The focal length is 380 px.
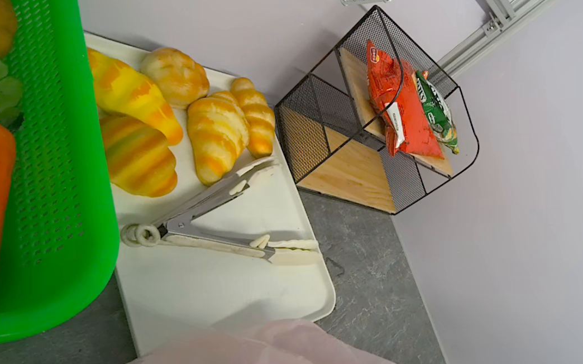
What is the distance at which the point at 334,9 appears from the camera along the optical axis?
2.014 feet

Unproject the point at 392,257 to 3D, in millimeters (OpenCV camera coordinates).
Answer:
(205, 143, 729)

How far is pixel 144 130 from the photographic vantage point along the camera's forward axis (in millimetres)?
449

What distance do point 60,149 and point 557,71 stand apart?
0.758 meters

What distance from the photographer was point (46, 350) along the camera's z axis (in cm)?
35.4

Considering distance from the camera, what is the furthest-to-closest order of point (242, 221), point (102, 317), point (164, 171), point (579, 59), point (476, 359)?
point (476, 359)
point (579, 59)
point (242, 221)
point (164, 171)
point (102, 317)

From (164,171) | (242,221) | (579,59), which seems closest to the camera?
(164,171)

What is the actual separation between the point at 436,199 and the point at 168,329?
586 millimetres

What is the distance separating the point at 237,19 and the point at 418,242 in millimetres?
543

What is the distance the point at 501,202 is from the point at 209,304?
22.34 inches

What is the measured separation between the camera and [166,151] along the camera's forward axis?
45.8cm

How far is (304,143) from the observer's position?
2.054 feet

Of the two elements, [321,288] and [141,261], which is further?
[321,288]

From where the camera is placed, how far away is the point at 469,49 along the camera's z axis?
2.422ft

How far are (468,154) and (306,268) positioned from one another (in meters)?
0.433

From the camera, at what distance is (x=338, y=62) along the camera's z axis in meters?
0.600

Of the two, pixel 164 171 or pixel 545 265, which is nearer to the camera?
pixel 164 171

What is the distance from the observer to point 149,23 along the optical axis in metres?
0.564

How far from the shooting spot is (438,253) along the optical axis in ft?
2.530

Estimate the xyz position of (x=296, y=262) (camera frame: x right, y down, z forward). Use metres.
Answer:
(0.013, 0.106, 0.542)

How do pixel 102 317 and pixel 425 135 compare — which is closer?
pixel 102 317

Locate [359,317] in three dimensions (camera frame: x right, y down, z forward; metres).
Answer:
(0.111, 0.202, 0.585)

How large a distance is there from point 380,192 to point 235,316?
17.09 inches
